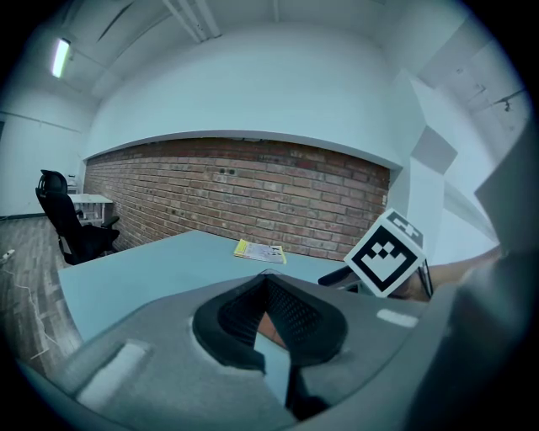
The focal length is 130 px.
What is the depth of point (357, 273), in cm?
11.6
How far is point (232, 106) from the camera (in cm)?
63.3
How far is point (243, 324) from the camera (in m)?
0.073
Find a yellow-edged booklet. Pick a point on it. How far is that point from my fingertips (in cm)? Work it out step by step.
Where the fingertips would meet: at (275, 272), depth ≈ 11.0 cm
Yellow-edged booklet: at (259, 252), depth ≈ 66.4 cm
Ahead = object depth - fingertip depth = 66.4 - 11.0 = 55.4 cm
Right of the fingertips ≈ -4.7 cm
Down from the fingertips ≈ 15.3 cm
Distance = √(ahead² + right² + down²) = √(55.4² + (-4.7)² + 15.3²) = 57.7 cm
